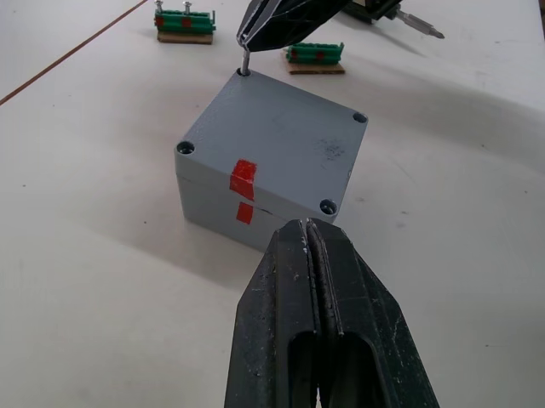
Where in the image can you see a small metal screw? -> 244,63
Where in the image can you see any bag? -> I can't tell, because I don't see any bag.
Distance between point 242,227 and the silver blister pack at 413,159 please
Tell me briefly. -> I can't find the silver blister pack in this picture.
